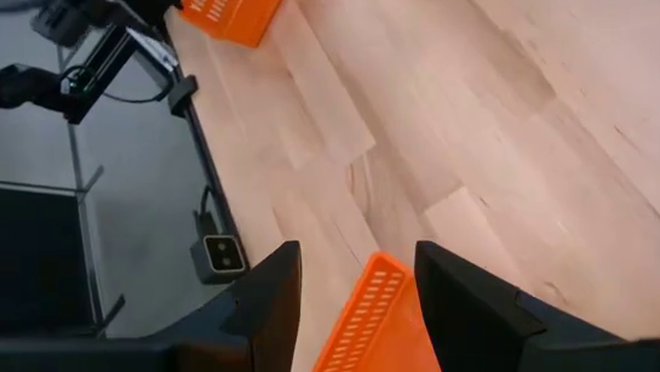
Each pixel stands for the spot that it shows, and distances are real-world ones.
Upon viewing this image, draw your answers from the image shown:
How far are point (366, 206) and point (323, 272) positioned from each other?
0.255 feet

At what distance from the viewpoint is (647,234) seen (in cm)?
25.5

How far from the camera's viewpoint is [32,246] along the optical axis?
6.442 feet

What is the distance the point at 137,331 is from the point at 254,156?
1.770 metres

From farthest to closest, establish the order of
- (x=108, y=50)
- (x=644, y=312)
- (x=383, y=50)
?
(x=108, y=50) → (x=383, y=50) → (x=644, y=312)

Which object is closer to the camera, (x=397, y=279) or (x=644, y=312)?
(x=644, y=312)

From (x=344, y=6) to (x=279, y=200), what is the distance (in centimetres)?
22.0

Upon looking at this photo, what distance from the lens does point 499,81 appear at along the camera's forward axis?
1.050 ft

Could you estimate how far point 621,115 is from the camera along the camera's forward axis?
0.892ft

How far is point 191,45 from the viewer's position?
0.565 meters

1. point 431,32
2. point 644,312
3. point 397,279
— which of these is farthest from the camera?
point 431,32

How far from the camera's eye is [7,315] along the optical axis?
5.560 ft

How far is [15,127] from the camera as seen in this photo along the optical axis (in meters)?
3.081

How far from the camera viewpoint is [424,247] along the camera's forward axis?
0.338ft

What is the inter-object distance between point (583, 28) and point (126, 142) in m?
2.287

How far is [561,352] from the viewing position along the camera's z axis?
5.2 cm

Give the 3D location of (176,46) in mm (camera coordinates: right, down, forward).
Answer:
(-231, -209, 587)

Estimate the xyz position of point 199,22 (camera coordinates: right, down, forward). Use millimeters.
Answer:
(-166, -207, 494)

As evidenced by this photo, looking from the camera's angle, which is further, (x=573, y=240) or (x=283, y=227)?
(x=283, y=227)

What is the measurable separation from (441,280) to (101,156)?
8.612ft

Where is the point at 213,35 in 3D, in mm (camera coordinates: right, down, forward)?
(-136, -176, 458)
